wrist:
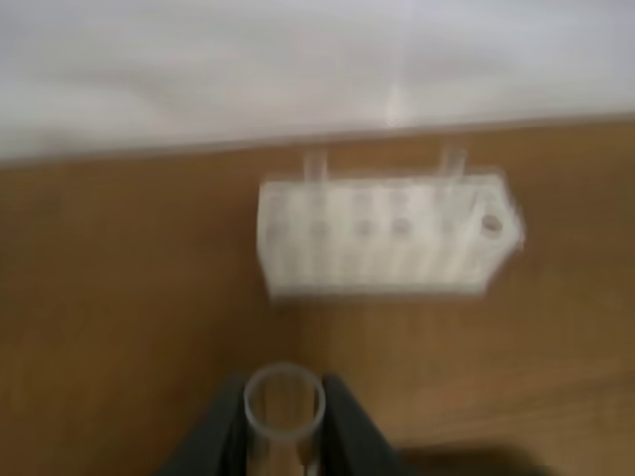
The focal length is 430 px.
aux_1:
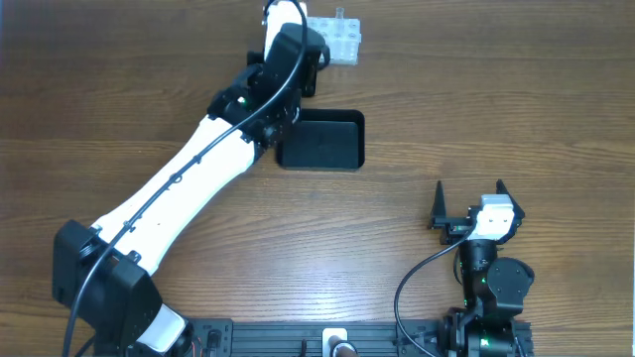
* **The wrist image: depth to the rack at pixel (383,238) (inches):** 12.6
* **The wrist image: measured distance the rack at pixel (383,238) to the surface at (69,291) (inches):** 11.2
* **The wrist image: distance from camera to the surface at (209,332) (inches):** 14.0
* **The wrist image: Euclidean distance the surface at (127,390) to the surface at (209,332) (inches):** 3.1
